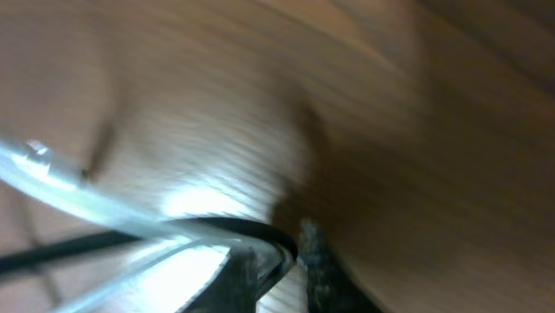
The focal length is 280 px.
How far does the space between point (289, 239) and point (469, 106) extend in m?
0.082

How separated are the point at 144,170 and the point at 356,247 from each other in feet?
0.302

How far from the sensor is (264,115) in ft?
0.364

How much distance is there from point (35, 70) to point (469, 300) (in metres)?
0.202

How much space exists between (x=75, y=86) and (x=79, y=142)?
2.4cm

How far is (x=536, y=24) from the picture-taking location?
0.096m

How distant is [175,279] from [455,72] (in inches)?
5.31

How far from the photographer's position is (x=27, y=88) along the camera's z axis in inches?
4.93

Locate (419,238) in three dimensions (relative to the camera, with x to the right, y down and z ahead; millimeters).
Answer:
(53, 30, 105)

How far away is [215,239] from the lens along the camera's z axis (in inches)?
4.48

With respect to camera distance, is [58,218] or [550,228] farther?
[58,218]

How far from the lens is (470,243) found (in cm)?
10.3

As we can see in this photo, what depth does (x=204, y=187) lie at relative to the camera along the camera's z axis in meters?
0.116

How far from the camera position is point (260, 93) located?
111 mm

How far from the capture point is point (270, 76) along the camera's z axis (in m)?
0.110

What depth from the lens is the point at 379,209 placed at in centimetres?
10.7

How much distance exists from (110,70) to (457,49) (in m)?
0.137

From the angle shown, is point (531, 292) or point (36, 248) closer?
point (531, 292)

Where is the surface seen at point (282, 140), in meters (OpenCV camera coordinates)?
(0.002, -0.006, 0.111)

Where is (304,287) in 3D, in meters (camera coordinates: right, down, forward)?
(0.011, 0.051, 0.111)
